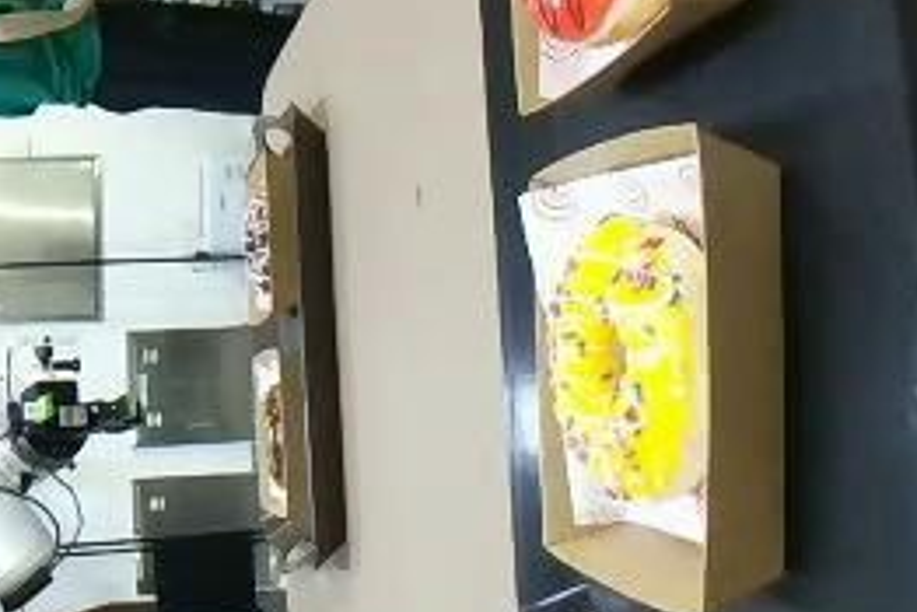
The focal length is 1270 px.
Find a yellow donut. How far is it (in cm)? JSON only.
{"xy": [631, 295], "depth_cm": 40.4}
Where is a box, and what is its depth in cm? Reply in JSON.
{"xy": [691, 582], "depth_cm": 37.9}
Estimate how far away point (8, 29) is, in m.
2.85
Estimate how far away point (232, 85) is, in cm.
310.6
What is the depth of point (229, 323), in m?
4.83
